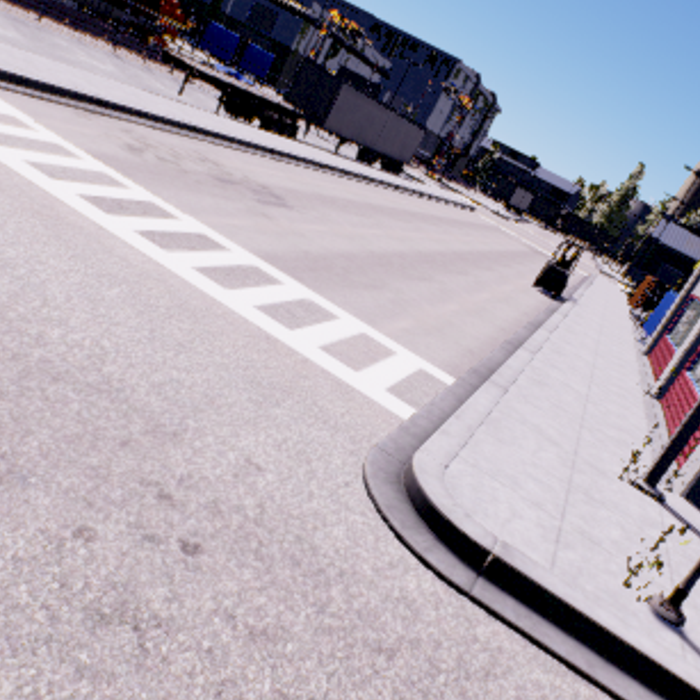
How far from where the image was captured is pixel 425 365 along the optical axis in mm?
11185

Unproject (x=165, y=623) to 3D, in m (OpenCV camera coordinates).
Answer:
(-1.01, 1.51, 3.99)

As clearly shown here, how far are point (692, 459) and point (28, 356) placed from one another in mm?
9436

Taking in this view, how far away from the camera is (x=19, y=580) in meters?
3.80

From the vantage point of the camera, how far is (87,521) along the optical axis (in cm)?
445

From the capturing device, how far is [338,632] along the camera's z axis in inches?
181

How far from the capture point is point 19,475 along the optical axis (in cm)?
453

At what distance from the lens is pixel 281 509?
18.3 ft

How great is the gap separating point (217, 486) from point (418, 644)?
184 centimetres

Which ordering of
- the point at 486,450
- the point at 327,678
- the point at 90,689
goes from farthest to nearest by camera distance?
the point at 486,450 → the point at 327,678 → the point at 90,689

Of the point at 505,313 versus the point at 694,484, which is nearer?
the point at 694,484

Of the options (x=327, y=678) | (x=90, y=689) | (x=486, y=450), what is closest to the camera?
(x=90, y=689)

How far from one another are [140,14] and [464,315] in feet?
97.8

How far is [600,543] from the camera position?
24.0 feet

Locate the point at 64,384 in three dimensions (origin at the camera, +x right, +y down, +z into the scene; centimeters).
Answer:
(-222, 28, 575)

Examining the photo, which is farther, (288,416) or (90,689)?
(288,416)

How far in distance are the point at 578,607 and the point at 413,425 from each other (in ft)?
10.1

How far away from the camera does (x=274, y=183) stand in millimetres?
20689

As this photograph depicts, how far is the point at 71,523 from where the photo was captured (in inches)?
172

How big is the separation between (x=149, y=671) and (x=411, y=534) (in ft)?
9.31

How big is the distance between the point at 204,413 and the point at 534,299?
2101 cm

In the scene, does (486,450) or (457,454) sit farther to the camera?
(486,450)

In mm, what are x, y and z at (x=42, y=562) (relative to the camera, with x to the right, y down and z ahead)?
(-1670, 1162, 3985)
